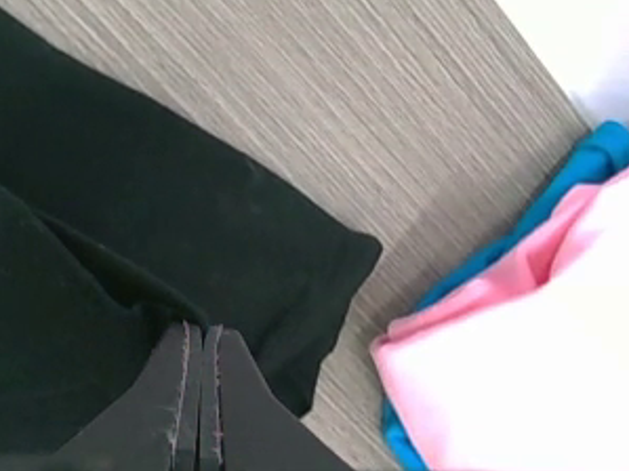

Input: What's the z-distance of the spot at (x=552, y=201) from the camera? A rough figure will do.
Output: 41cm.
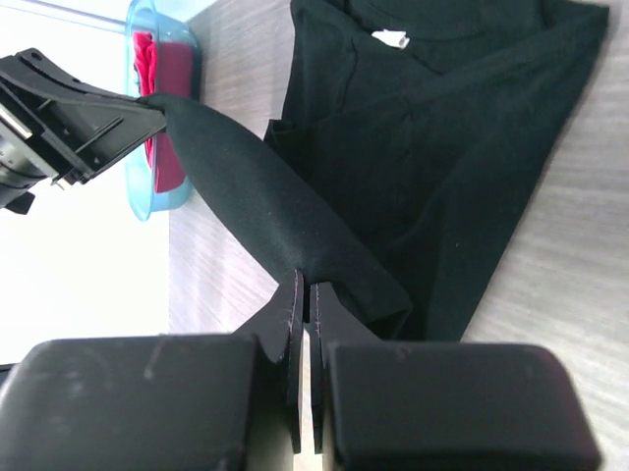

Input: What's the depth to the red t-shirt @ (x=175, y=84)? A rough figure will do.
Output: 58cm.
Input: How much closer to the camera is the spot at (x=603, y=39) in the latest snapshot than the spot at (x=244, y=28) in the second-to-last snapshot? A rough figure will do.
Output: 17cm.
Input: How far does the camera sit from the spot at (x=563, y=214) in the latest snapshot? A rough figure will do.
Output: 19cm.
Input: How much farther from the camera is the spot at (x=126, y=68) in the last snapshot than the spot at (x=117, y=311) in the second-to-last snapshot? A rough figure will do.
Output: 42cm.
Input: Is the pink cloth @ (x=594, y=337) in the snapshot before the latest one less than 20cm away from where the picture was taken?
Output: No.
